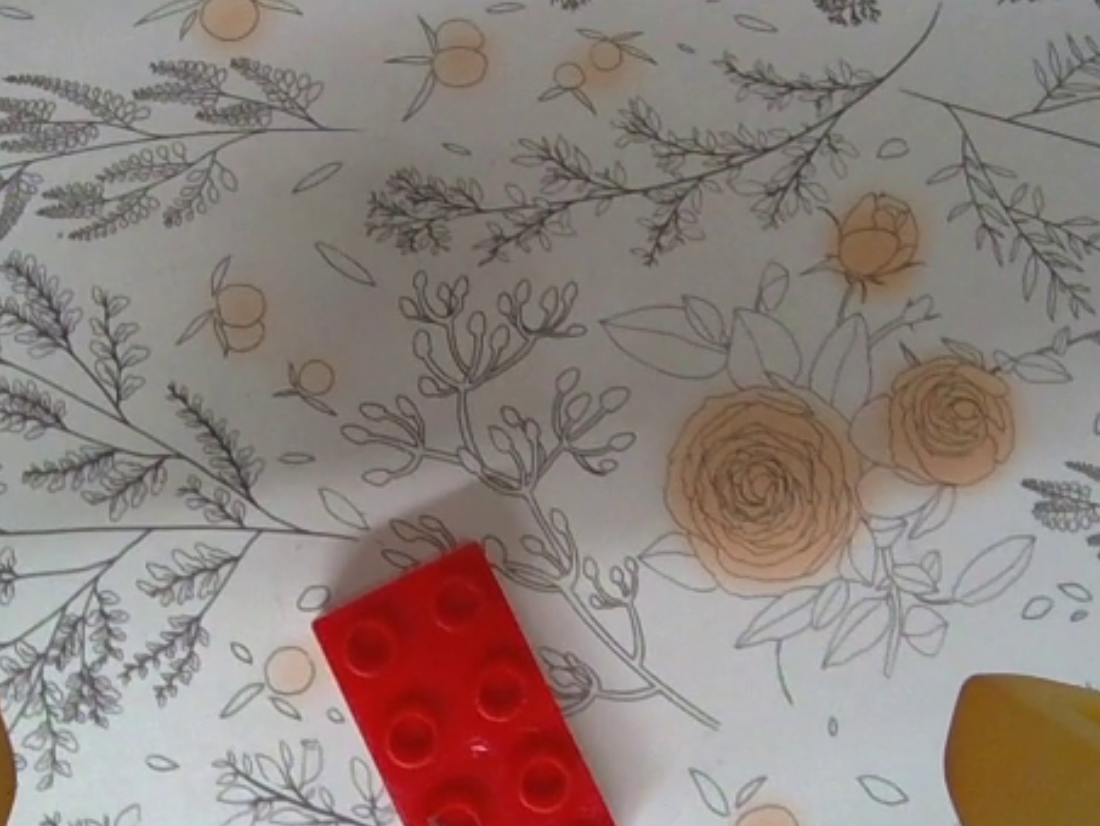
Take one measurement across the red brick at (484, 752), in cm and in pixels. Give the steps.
Actual size ≈ 3.1 cm
Edges: (391, 797), (564, 714)
Size in the image = √((564 - 391)² + (797 - 714)²) = 192 px
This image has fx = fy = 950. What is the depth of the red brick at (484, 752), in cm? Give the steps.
Distance = focal length × actual size / size in the image = 950 × 3.1 / 192 = 15.3 cm
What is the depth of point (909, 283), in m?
0.194
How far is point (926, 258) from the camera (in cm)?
19.5
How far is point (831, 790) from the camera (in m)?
0.178
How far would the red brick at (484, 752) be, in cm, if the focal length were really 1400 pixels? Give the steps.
Distance = focal length × actual size / size in the image = 1400 × 3.1 / 192 = 22.6 cm
